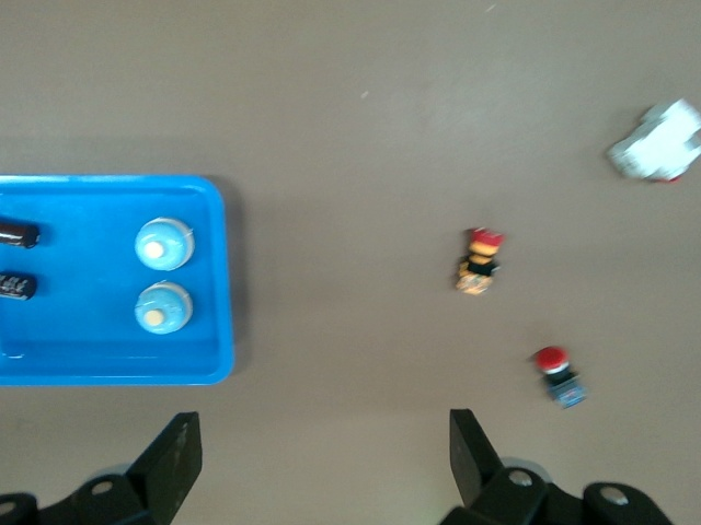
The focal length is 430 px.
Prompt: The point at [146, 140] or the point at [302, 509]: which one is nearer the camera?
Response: point at [146, 140]

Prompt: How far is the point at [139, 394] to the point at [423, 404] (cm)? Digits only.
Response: 39.1

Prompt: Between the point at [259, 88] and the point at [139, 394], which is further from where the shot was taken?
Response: point at [139, 394]

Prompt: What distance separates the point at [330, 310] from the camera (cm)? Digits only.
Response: 55.2

